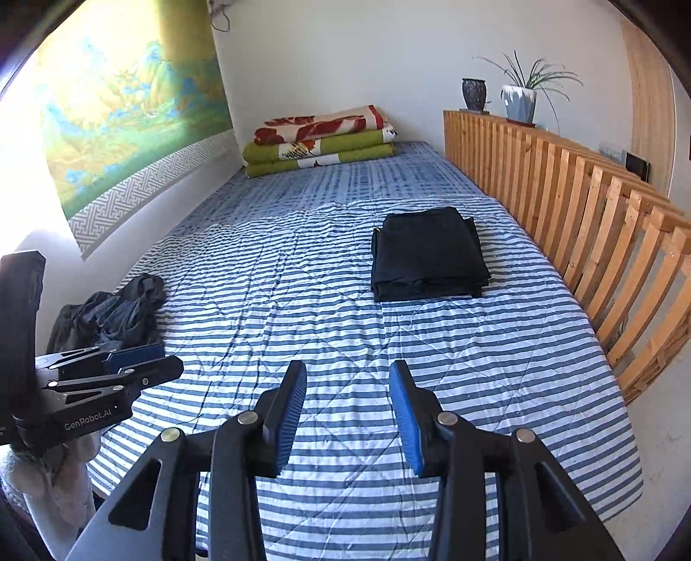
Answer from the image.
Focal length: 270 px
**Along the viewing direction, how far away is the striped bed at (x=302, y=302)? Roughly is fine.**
about 52cm

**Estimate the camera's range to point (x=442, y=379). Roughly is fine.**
about 36cm

